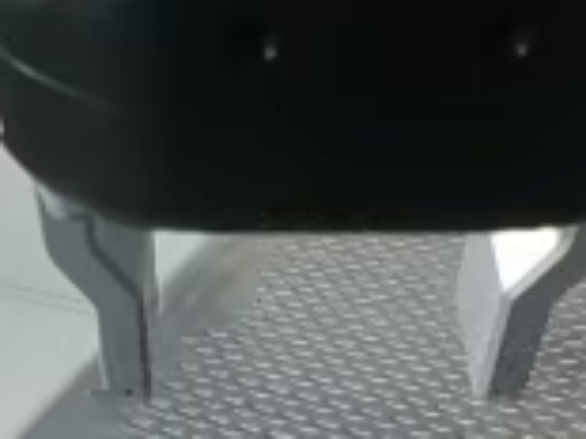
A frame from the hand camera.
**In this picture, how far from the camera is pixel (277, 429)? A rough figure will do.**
Approx. 65 centimeters.

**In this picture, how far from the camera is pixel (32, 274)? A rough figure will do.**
Approx. 203 centimeters.

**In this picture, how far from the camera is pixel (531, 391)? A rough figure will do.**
Approx. 68 centimeters.

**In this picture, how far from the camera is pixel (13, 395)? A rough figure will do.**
Approx. 183 centimeters.

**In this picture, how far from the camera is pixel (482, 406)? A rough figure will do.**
Approx. 67 centimeters.

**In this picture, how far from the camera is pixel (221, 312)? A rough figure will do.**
Approx. 76 centimeters.

